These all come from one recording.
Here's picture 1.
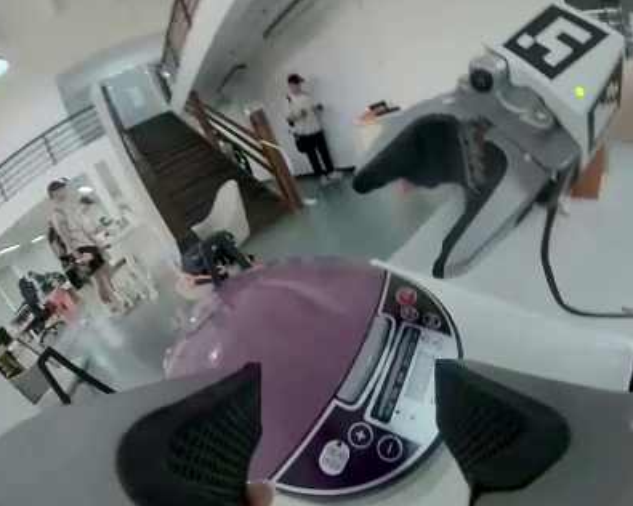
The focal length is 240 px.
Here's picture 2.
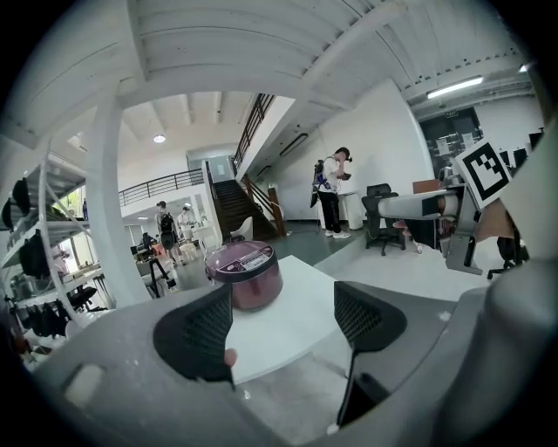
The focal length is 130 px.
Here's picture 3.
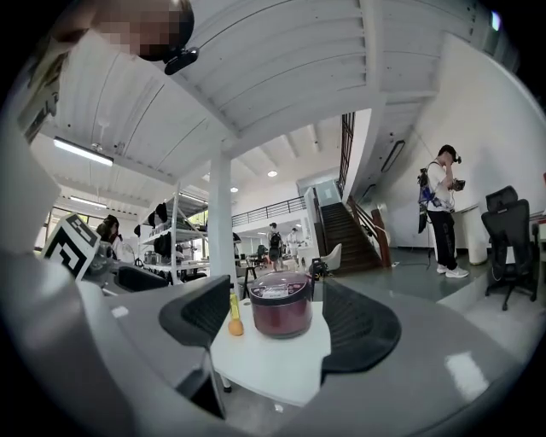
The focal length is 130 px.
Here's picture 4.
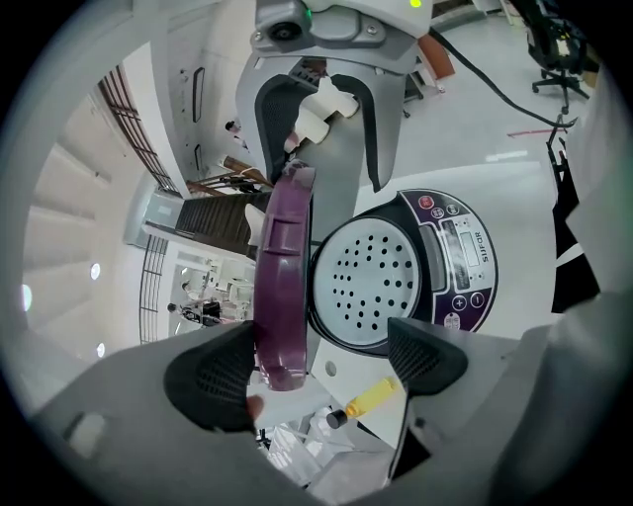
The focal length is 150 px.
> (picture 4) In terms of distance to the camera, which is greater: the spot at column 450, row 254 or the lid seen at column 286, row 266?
the spot at column 450, row 254
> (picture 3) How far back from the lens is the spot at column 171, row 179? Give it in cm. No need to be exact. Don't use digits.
two hundred thirty centimetres
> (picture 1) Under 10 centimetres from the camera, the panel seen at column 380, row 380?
no
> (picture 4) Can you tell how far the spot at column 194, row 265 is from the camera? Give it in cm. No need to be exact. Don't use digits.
three hundred thirty-seven centimetres
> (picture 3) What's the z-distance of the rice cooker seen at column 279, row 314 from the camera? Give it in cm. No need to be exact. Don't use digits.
thirty-five centimetres
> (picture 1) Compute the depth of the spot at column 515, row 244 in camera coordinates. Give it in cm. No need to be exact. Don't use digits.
one hundred thirty-nine centimetres
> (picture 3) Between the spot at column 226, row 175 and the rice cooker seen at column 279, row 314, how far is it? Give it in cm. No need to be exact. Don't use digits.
one hundred eighty-seven centimetres
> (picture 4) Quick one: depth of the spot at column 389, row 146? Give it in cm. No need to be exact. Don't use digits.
nine centimetres
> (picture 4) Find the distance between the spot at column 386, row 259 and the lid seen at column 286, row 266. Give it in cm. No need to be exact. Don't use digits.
twenty-three centimetres
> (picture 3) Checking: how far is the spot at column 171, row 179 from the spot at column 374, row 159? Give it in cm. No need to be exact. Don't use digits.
four hundred seventy-six centimetres
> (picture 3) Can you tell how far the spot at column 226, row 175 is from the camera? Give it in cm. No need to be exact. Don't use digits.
one hundred seventy-nine centimetres
